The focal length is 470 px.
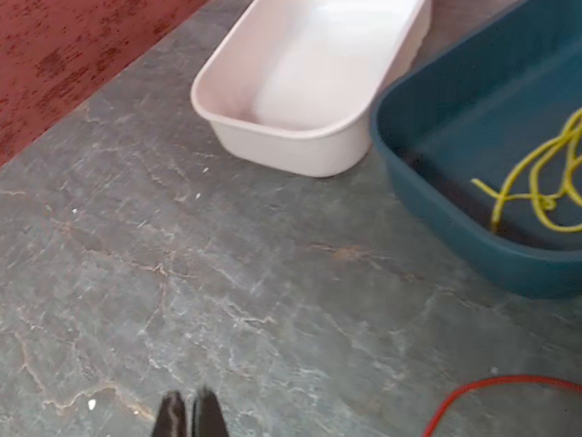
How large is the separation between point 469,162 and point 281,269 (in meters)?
0.159

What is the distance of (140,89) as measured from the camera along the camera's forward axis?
0.550 meters

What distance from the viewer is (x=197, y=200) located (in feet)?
1.417

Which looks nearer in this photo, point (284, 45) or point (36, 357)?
point (36, 357)

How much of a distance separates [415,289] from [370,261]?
0.111 ft

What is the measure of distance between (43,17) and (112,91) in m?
0.128

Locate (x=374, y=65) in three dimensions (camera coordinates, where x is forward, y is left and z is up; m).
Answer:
(0.475, -0.076, 0.140)

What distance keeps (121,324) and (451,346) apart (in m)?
0.234

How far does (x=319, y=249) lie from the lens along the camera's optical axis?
381 millimetres

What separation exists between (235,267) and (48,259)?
0.192m

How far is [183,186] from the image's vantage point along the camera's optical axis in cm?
44.4

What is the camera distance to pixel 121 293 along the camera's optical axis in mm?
392

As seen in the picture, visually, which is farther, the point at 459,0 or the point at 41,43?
the point at 41,43

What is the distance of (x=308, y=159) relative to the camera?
0.386 m

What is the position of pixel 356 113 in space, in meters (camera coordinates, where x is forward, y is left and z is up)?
(0.358, -0.044, 0.073)

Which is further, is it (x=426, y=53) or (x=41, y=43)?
(x=41, y=43)

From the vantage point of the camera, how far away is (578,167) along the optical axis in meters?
0.372

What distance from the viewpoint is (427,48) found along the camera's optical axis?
47.7 cm

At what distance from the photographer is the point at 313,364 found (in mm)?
335

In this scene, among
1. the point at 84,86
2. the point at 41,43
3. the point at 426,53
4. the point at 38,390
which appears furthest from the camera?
the point at 84,86

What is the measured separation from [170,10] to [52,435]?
21.52 inches

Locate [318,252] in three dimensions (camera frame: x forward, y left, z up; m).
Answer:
(0.380, -0.017, -0.022)

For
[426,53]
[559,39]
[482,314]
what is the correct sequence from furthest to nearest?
[426,53]
[559,39]
[482,314]
